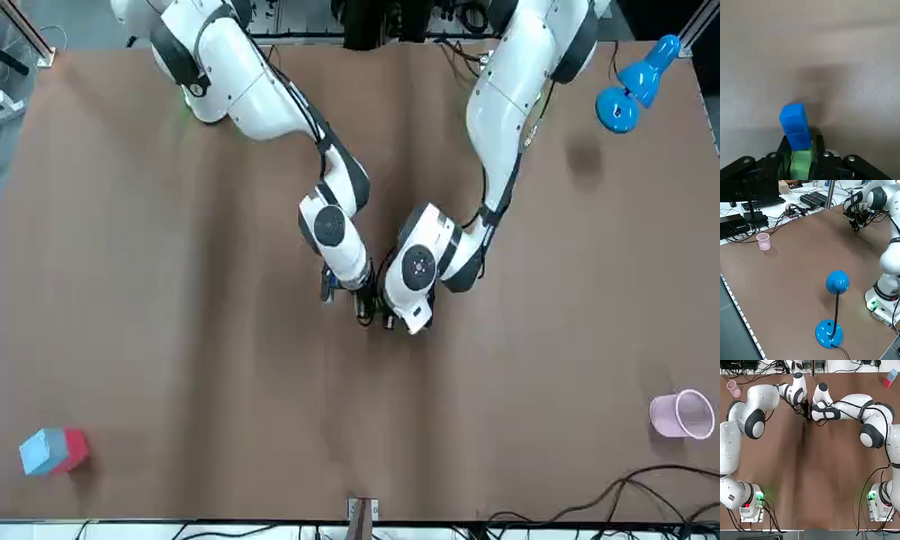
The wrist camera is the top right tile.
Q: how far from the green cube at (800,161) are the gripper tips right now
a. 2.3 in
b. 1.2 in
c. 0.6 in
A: b.
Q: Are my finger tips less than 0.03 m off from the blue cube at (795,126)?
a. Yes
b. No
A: b.
